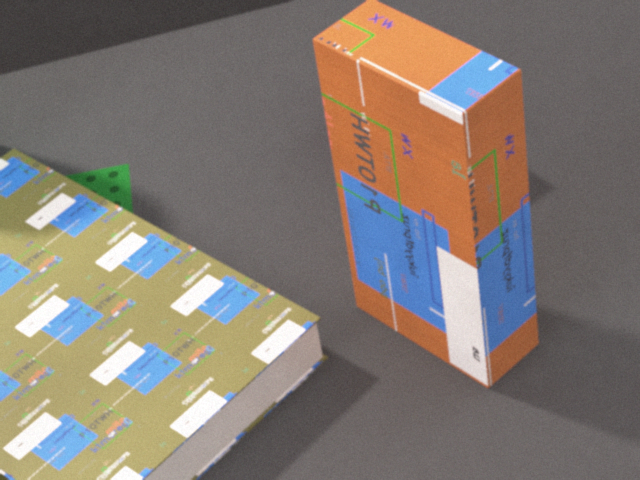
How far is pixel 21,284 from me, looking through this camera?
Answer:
Pixel 21,284 sits about 86.9 centimeters away.
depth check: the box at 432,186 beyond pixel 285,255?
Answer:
No.
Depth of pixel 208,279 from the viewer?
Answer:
That's 85.4 centimeters.
